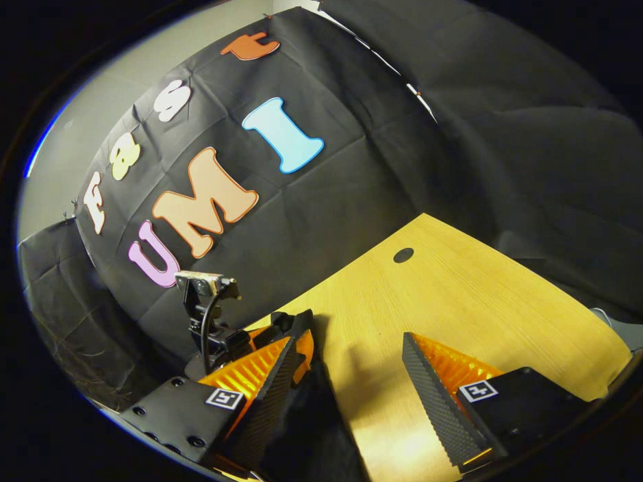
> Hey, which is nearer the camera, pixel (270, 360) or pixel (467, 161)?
Pixel (270, 360).
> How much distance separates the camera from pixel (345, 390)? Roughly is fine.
30 centimeters.
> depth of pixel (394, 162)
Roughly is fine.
63 centimeters.
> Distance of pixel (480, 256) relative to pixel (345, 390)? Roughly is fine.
38 centimeters.
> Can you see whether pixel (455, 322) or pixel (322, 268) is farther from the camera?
Pixel (322, 268).
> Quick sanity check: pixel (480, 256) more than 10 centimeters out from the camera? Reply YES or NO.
YES.
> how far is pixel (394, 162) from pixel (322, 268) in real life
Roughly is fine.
45 centimeters.
